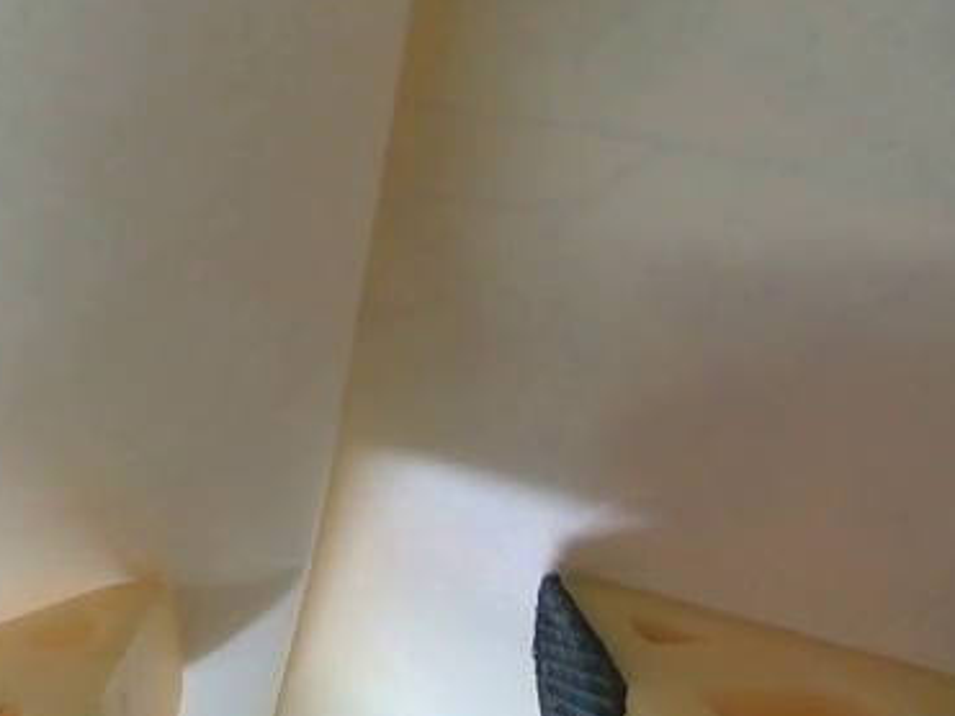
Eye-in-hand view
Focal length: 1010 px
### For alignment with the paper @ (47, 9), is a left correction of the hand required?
Yep.

